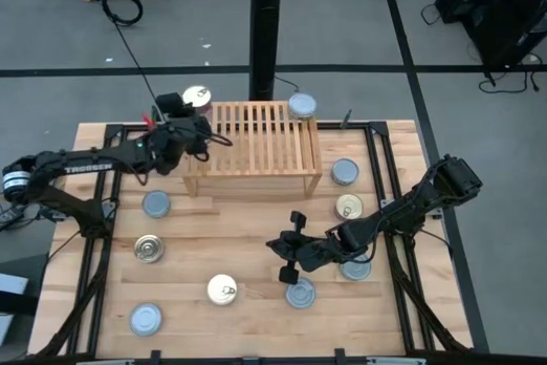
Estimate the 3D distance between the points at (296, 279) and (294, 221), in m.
0.144
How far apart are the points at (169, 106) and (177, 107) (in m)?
0.020
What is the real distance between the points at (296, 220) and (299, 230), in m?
0.031
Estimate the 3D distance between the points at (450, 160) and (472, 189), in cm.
6.9
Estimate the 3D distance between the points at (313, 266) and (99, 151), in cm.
52.3
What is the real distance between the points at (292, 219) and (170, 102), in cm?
42.2
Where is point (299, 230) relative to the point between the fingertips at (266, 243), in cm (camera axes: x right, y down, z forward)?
8.2, -4.5, -4.5
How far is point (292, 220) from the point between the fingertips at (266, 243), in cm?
11.1
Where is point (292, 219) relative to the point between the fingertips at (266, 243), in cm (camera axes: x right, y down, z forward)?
6.4, -7.4, -5.4
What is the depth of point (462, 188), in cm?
66.6
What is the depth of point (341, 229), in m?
0.766
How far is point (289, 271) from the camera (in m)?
0.824
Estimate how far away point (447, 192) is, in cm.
70.6
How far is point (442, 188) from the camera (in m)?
0.717
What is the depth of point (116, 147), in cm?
72.6
